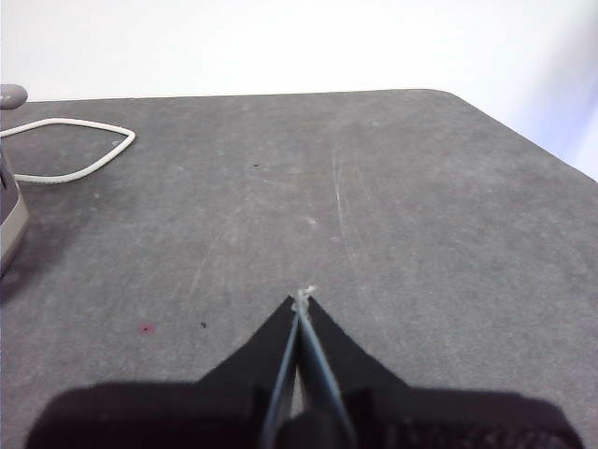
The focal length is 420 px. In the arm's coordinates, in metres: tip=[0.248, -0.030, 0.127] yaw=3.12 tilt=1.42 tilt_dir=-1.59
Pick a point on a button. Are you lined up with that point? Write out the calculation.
Button: at (10, 94)
Going straight down, the gripper lands: below the picture
Gap right in the picture ≈ -0.193 m
Gap up in the picture ≈ 0.176 m
Picture right, in the arm's axes = (cos(yaw), sin(yaw)) = (cos(3.12), sin(3.12)) = (-1.000, 0.022)
Picture up, in the arm's axes = (-sin(yaw), cos(yaw)) = (-0.022, -1.000)
Move = gap right × picture right + gap up × picture up = -0.193 × (-1.000, 0.022) + 0.176 × (-0.022, -1.000) = (0.189, -0.180) m
New position = tip + move = (0.248, -0.030) + (0.189, -0.180) = (0.437, -0.210) m
Length of the move = √(0.189² + (-0.180)²) = 0.261 m
Lined up (within 0.02 m)? 0.261 ≥ 0.02, so no
